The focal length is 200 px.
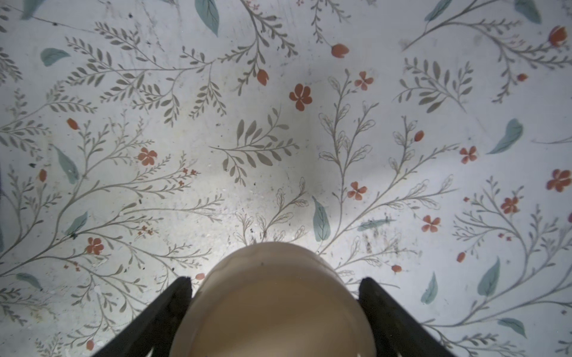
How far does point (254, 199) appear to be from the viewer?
161 millimetres

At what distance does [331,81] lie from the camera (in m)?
0.146

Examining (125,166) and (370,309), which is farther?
(125,166)

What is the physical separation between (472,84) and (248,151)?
166mm

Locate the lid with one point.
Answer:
(275, 311)

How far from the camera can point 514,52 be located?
138mm

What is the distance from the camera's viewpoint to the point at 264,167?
157 mm

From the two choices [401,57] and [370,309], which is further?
[401,57]

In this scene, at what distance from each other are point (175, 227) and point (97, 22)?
0.154 m

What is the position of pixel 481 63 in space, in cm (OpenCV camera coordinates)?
(14.3, -7.2, 13.9)

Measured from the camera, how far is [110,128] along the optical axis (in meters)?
0.158

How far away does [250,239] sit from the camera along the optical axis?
166mm

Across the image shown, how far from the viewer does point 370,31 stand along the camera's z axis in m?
0.140

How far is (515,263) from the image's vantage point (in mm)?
158

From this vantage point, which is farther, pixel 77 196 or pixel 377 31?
pixel 77 196

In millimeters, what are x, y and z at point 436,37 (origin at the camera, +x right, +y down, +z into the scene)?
(110, -89, 138)

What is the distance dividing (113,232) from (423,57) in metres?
0.273
